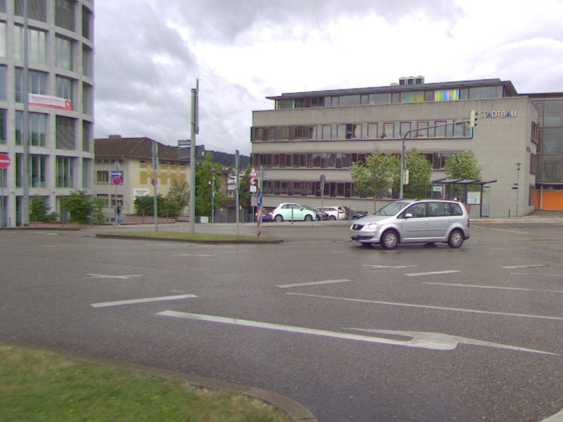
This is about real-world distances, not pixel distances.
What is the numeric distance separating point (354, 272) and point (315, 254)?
340cm

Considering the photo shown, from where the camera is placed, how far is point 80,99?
2079 inches

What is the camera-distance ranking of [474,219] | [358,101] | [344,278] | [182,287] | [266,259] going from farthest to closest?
1. [358,101]
2. [474,219]
3. [266,259]
4. [344,278]
5. [182,287]

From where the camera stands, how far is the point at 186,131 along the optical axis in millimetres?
19340

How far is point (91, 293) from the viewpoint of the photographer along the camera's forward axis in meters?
7.89

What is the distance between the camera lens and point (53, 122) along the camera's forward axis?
50.5m

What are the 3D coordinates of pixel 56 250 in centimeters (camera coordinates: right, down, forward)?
(-552, 94, 1352)

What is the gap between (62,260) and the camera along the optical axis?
38.3 ft

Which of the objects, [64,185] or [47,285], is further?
[64,185]

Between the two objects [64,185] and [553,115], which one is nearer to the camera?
[64,185]

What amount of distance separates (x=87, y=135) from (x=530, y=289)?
54.0 m

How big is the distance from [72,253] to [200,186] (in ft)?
189

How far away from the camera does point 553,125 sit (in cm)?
5622

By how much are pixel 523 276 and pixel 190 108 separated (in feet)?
44.2

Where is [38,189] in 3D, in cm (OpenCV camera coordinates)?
(-2157, -187, 4924)

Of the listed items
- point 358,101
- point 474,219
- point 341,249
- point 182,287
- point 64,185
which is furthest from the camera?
point 358,101

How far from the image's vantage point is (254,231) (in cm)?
1850

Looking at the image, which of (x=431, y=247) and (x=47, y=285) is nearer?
(x=47, y=285)

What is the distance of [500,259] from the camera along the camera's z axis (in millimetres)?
12589

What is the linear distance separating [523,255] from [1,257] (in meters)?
12.9

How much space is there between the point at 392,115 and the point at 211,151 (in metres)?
27.5

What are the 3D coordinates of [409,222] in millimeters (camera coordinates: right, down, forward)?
(4266, 389, 16231)

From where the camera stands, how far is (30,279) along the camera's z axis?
9.16 metres
